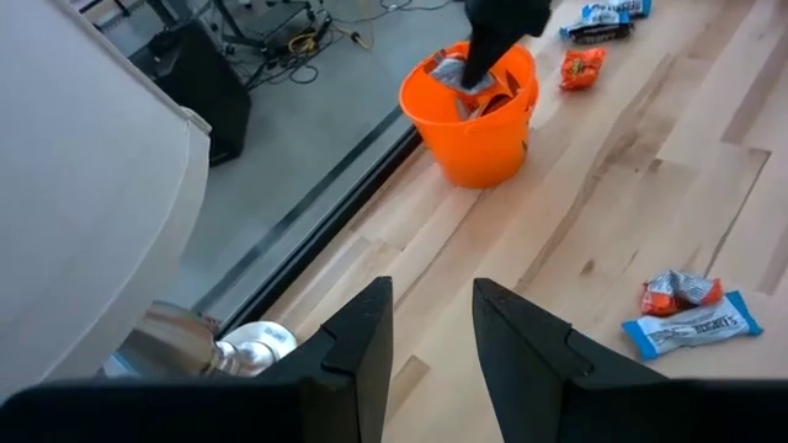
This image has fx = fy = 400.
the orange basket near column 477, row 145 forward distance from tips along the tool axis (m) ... 0.323
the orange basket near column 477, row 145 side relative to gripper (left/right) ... right
